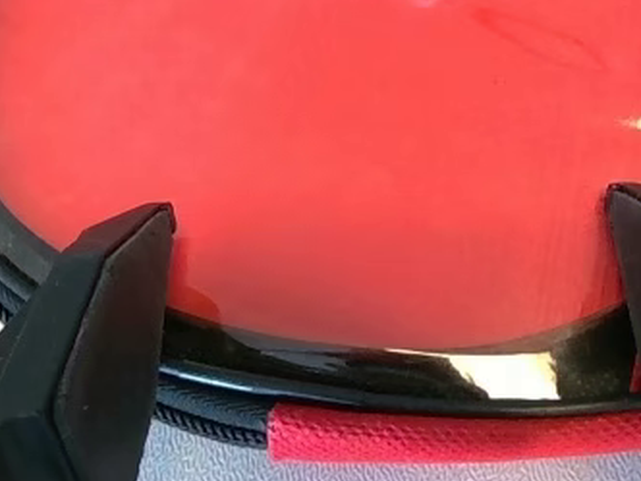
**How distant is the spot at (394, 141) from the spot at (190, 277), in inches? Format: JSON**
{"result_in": 1.7}

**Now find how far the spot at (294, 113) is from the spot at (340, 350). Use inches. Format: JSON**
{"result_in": 1.8}

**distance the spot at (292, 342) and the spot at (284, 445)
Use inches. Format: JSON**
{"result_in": 0.6}

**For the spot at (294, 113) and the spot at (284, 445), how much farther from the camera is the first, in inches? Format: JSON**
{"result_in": 1.1}

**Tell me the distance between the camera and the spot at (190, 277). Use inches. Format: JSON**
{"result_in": 5.0}

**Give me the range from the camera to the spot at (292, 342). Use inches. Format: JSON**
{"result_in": 4.7}

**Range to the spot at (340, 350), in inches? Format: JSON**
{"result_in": 4.7}

